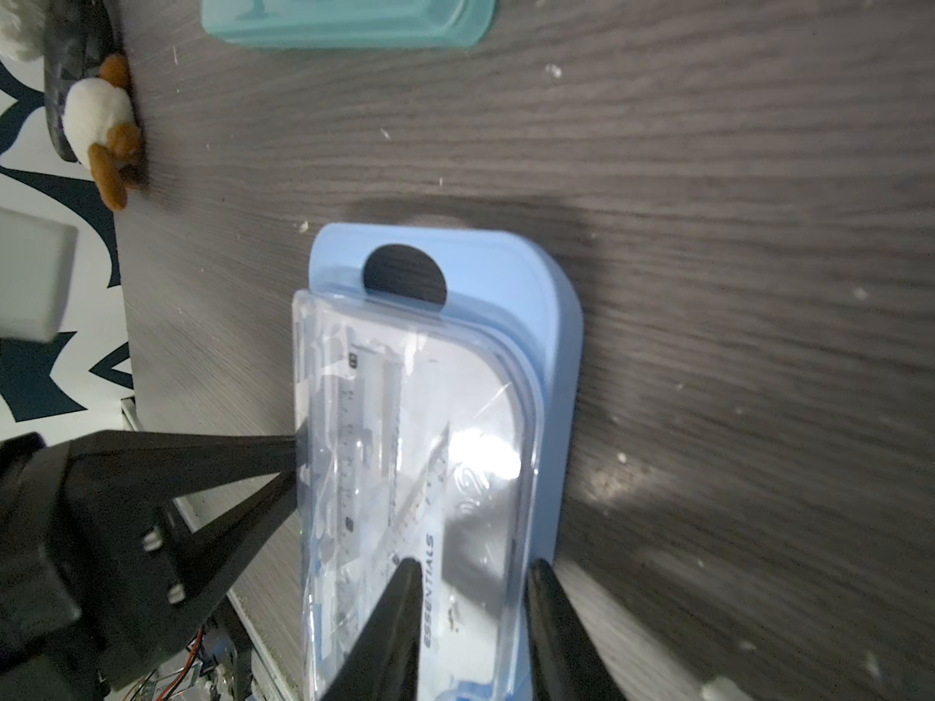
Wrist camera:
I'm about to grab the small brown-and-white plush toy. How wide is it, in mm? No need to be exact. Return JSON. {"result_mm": 55}
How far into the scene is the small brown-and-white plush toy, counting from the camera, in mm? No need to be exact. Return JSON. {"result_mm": 305}
